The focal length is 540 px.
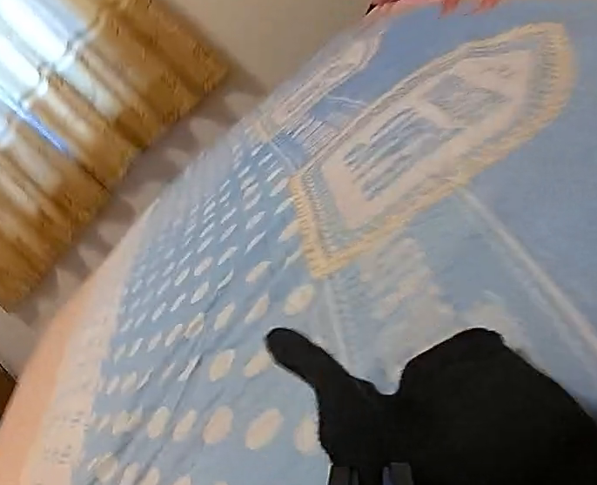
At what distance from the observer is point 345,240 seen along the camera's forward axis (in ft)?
1.469

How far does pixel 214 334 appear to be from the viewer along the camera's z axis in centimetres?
50.3

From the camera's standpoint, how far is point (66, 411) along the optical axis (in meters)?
0.736

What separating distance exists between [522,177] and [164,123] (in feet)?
6.614

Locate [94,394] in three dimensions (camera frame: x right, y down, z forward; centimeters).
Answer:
(-28.7, 19.8, 68.2)

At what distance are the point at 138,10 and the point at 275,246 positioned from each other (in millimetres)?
1840

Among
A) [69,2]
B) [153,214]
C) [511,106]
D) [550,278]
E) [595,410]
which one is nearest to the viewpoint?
[595,410]

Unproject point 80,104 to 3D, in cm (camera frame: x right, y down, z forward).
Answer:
(-91.9, -60.5, 208.1)

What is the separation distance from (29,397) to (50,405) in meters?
0.266

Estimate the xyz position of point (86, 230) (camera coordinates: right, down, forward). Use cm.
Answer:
(-97.2, -8.5, 233.0)

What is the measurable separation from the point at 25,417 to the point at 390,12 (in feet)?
3.749

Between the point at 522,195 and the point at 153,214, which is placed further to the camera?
the point at 153,214

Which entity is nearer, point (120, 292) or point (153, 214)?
point (120, 292)

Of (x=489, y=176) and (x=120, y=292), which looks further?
(x=120, y=292)

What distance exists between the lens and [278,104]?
1196 mm

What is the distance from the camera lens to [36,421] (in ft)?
2.808

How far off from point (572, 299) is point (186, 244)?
695mm

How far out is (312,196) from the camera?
1.907 feet

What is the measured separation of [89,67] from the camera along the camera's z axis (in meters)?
2.034

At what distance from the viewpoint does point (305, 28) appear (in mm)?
2148

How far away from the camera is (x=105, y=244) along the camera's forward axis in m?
2.369

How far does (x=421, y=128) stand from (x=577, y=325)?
0.331m

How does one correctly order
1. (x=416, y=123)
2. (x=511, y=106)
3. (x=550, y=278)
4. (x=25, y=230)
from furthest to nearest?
(x=25, y=230), (x=416, y=123), (x=511, y=106), (x=550, y=278)
